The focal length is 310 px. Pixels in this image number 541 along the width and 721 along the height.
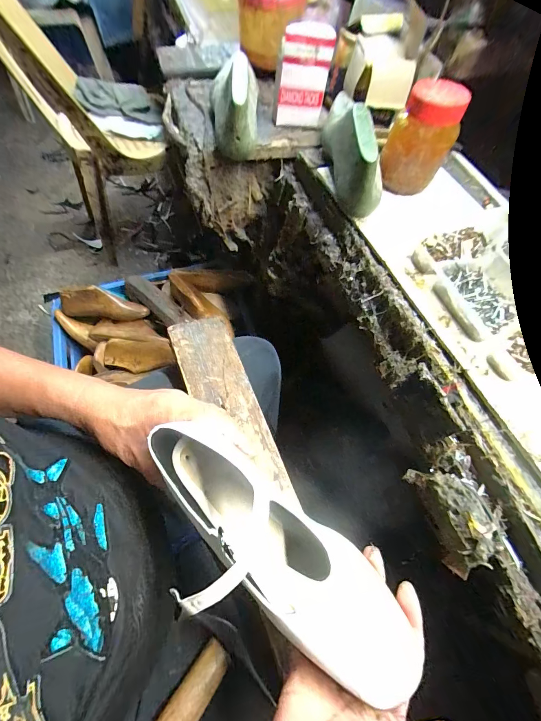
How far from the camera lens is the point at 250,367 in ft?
1.667

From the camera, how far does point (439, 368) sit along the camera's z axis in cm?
34.9

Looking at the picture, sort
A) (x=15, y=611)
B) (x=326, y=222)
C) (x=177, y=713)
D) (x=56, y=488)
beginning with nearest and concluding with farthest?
(x=15, y=611), (x=56, y=488), (x=177, y=713), (x=326, y=222)

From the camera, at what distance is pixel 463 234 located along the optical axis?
398 mm

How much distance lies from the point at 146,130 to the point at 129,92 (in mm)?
150

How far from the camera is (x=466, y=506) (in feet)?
1.019

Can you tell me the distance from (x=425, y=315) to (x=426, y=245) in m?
0.090

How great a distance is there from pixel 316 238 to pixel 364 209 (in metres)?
0.085

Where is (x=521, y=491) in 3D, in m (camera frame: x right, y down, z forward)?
(0.238, 0.124, 0.296)

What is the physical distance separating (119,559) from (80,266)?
1266 millimetres

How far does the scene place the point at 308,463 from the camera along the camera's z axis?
961 millimetres

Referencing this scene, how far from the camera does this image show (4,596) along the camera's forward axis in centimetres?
19.7

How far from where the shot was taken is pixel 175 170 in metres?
1.267

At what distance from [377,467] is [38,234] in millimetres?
1525

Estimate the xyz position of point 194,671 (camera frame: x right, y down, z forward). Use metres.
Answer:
(-0.080, 0.327, 0.328)

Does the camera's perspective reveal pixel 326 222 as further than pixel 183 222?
No

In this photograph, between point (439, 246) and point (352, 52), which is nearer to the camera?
point (439, 246)

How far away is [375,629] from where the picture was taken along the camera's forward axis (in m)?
0.244

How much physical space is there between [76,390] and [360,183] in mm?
396

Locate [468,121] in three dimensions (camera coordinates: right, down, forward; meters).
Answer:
(0.314, -0.379, 0.494)

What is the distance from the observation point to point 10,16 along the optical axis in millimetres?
737

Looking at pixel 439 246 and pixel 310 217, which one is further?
pixel 310 217

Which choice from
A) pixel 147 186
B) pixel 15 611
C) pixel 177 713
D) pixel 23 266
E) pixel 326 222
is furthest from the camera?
pixel 147 186
